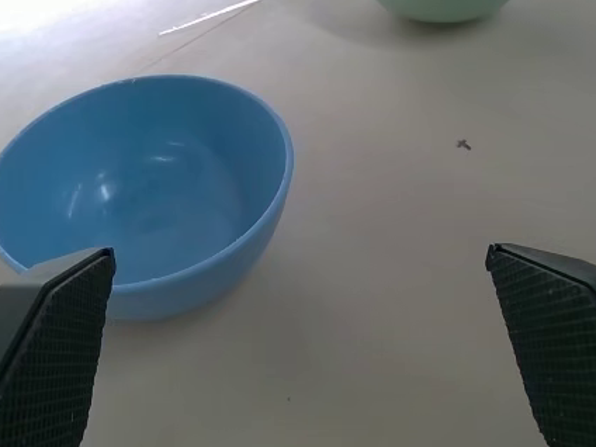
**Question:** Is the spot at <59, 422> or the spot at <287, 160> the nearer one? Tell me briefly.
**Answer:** Going with the spot at <59, 422>.

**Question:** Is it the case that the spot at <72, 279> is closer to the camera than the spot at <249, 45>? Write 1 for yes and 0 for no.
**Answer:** 1

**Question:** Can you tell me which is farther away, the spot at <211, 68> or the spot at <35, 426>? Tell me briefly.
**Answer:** It would be the spot at <211, 68>.

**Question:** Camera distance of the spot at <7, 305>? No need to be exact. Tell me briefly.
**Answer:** 3 inches, roughly.

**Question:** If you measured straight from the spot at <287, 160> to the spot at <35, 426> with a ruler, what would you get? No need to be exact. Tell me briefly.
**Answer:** Looks like 6 inches.

